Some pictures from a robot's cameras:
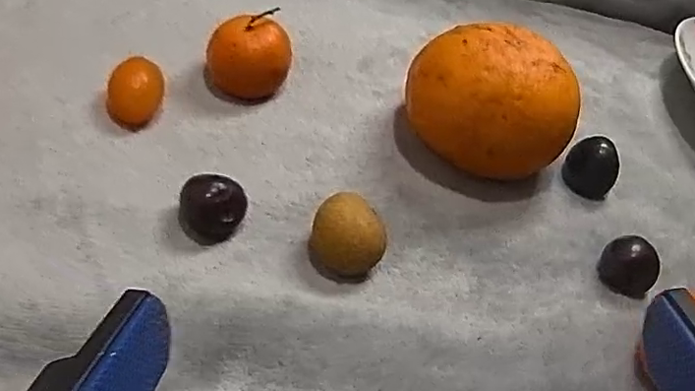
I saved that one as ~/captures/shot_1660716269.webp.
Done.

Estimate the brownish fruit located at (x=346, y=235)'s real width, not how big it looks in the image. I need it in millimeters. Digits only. 26
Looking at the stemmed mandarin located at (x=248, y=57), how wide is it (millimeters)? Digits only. 38
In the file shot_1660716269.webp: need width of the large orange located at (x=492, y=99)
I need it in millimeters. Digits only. 71
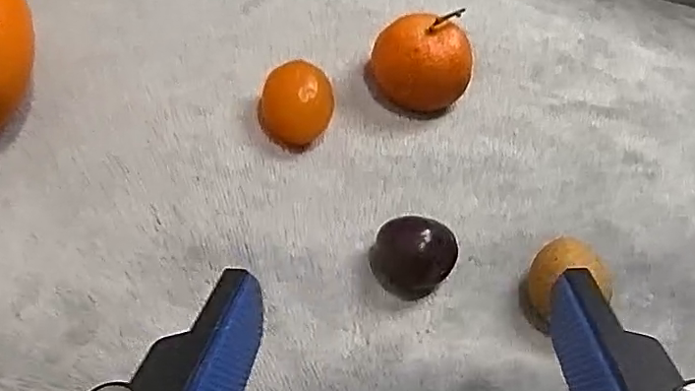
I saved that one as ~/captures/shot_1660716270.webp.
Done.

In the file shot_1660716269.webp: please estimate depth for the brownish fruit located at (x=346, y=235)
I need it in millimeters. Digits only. 193
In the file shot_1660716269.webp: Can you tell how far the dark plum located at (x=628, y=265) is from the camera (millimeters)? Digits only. 220
